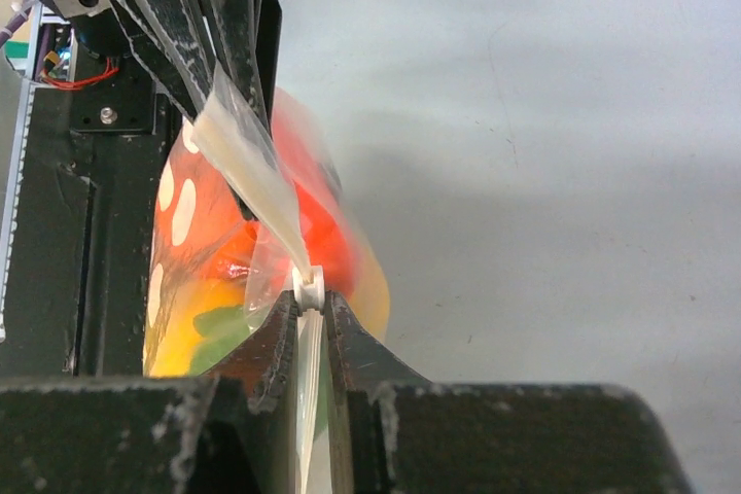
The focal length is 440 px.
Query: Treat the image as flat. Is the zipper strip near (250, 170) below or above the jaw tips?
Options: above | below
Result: above
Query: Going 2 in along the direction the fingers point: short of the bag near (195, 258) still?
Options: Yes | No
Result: No
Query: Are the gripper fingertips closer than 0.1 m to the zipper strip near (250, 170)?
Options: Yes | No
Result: Yes
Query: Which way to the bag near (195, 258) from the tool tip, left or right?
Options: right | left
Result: left
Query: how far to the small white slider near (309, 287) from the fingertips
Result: 0.7 cm.
